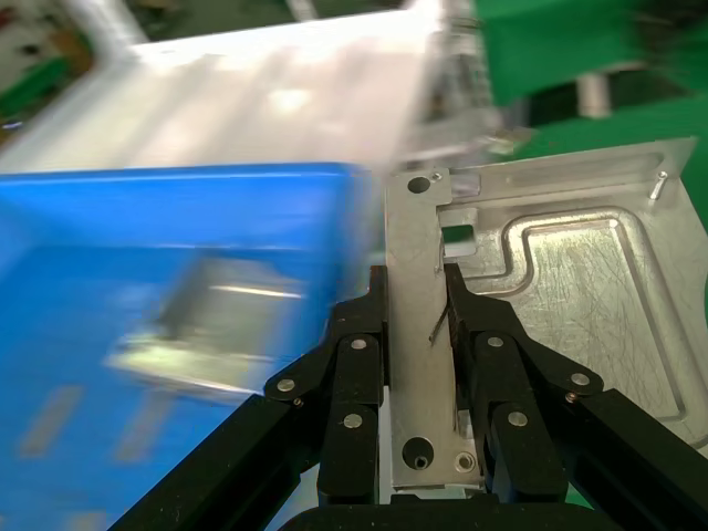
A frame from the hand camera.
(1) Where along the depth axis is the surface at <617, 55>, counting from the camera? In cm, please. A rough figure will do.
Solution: 123 cm
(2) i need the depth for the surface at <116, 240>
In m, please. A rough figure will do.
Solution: 0.44 m
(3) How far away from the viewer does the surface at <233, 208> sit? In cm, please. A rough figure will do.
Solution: 37 cm
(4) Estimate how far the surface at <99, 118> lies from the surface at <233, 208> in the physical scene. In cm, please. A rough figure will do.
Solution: 39 cm
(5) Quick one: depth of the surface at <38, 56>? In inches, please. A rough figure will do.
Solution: 95 in
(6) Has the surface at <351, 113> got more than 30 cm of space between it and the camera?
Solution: yes
